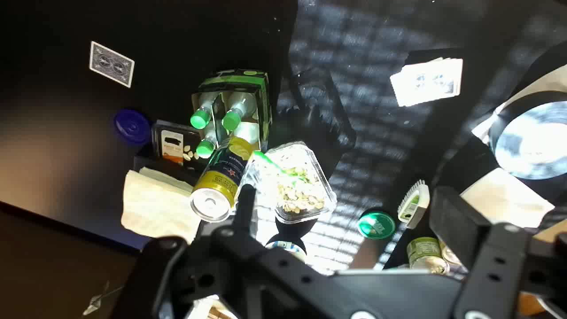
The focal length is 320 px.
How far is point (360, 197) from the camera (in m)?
0.748
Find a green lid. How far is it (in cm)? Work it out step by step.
Pixel: (377, 225)
Edges: (358, 225), (394, 225)
Span in pixels = 394 - 358 = 36 px
True span: about 8.5 cm
Depth = focal length * true span / span in pixels = 320 * 8.5 / 36 = 75.6 cm
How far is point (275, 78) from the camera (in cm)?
62.6
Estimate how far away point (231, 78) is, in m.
0.589
